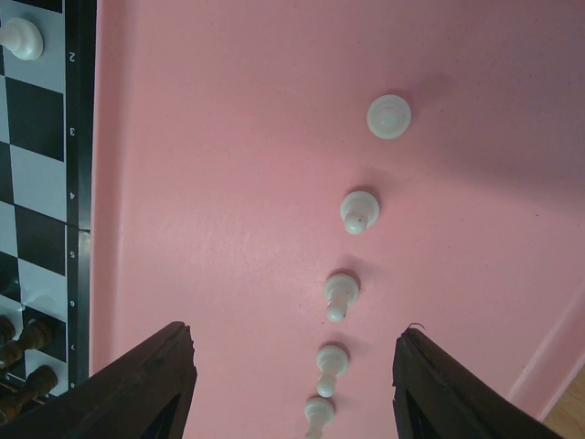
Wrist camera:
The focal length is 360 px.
point column 263, row 378 z-depth: 7.7 inches
point column 69, row 323 vs point column 360, row 213 depth delta: 2.6 inches
point column 429, row 176 distance from lens: 5.5 inches
point column 292, row 214 → point column 483, row 28 length: 3.8 inches
line length point column 360, row 213 to point column 85, row 357: 7.3 inches
nearer item, point column 483, row 28 vs point column 85, row 357: Point column 483, row 28
estimated depth of point column 292, row 214: 6.3 inches
